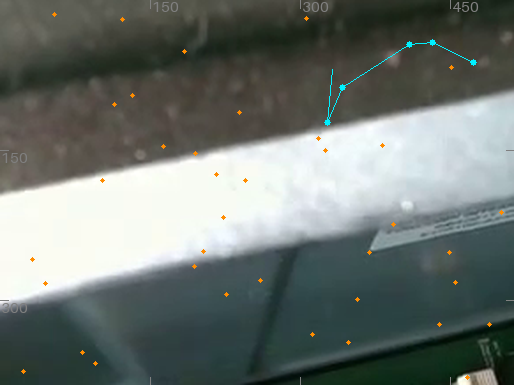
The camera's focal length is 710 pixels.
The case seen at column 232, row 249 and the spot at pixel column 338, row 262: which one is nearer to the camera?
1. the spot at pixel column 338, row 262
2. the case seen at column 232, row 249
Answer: 2. the case seen at column 232, row 249
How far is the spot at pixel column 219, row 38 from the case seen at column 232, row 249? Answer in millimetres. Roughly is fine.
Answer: 10 mm
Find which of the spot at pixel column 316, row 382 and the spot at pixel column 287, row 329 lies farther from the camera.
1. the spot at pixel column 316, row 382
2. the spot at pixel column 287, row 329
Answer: 1. the spot at pixel column 316, row 382
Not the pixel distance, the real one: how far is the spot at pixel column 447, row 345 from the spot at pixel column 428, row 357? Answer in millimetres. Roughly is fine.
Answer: 6 mm
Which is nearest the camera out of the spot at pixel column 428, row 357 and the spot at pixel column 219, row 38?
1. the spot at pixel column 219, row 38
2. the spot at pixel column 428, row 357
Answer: 1. the spot at pixel column 219, row 38
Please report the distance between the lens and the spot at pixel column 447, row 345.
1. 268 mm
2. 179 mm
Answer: 2. 179 mm
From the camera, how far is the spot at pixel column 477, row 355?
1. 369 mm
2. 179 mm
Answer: 2. 179 mm
